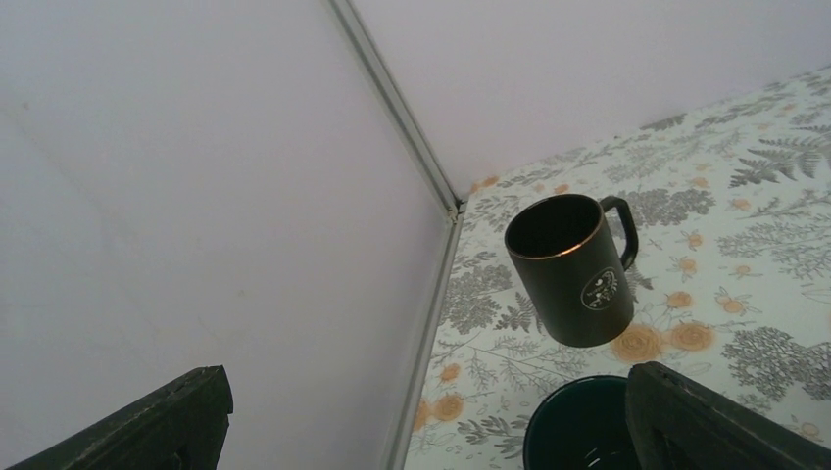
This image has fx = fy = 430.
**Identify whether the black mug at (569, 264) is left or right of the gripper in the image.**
Hmm, right.

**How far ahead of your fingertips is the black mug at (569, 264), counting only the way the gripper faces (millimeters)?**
211 mm forward.

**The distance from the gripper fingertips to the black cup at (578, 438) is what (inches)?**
Estimated at 9.2 in.

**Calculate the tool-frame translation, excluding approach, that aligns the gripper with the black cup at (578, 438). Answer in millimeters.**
It's 103 mm right and 168 mm down.

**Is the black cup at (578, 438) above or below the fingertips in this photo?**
In the photo, the black cup at (578, 438) is below the fingertips.

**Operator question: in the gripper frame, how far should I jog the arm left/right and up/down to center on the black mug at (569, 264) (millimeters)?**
You'd move 111 mm right and 85 mm down.

